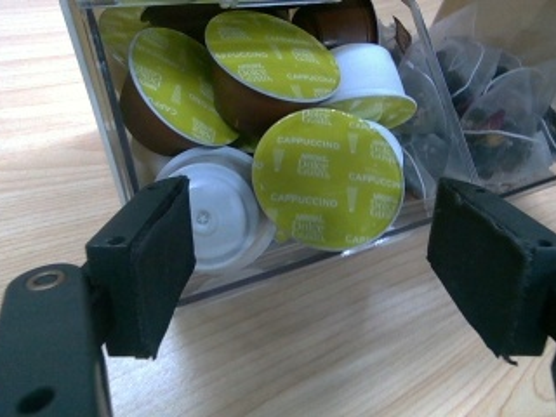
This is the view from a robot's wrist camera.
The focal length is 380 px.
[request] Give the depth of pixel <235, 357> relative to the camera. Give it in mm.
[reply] 174 millimetres.
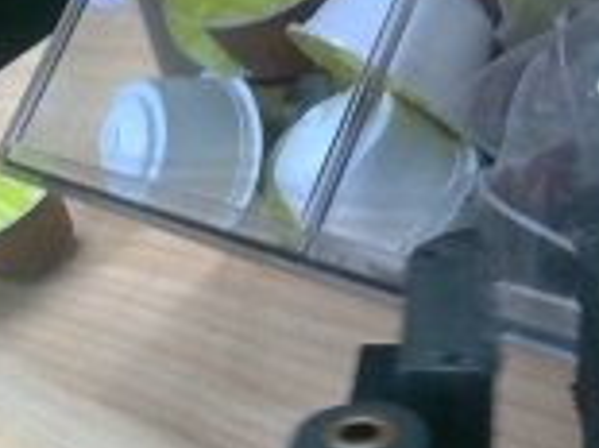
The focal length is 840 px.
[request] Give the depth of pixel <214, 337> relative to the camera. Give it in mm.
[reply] 292 millimetres.
